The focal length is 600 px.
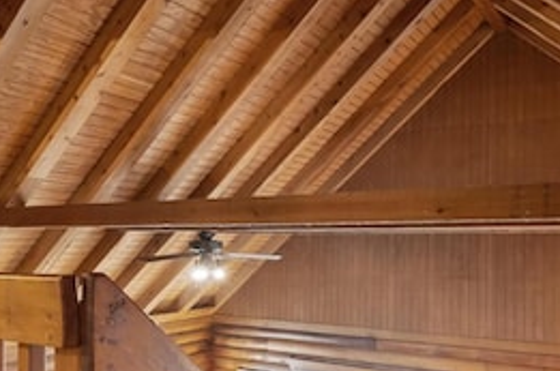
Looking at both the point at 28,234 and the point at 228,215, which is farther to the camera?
the point at 28,234

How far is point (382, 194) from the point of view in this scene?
3.78 meters

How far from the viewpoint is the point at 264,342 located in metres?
8.27

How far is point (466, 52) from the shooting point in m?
6.49

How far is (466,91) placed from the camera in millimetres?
6639

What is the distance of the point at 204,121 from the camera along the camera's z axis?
5.20 m

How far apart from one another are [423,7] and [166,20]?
222 centimetres

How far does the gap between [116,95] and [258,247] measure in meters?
3.81

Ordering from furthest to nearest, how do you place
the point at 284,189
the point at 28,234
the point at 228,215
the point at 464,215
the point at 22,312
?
the point at 284,189 > the point at 28,234 > the point at 228,215 > the point at 464,215 > the point at 22,312

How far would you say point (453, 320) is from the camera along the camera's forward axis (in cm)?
673

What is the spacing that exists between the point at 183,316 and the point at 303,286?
179 centimetres

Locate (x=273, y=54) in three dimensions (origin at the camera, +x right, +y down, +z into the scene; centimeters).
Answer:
(-3, -97, 469)

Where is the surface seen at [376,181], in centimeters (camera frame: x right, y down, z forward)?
(119, -3, 715)

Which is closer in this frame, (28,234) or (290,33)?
(290,33)

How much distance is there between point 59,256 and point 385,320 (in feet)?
12.4

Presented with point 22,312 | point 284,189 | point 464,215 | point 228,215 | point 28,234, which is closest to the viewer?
point 22,312

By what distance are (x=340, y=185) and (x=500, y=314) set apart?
8.05 ft

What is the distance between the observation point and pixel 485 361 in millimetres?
6513

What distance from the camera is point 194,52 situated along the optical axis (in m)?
4.35

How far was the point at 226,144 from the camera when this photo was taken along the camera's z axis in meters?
5.78

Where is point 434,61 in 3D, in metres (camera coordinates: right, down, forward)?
(1.61, -1.25, 6.16)

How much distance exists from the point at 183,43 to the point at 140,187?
5.93 feet
